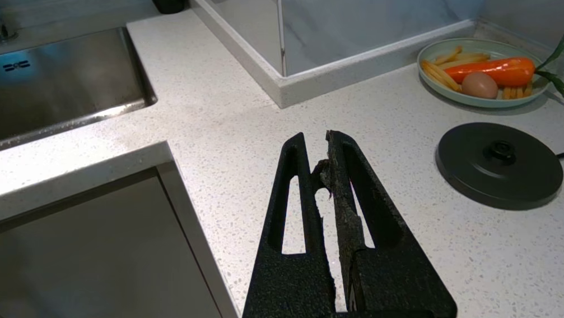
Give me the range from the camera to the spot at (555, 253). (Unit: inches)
13.6 inches

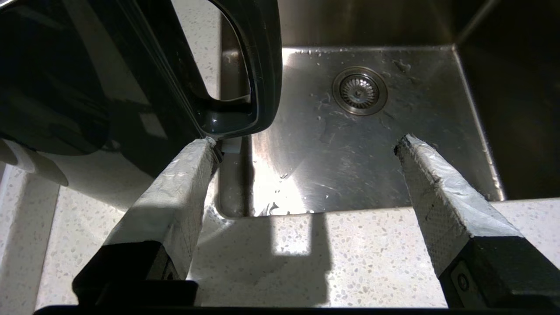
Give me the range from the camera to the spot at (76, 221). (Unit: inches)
10.6 inches

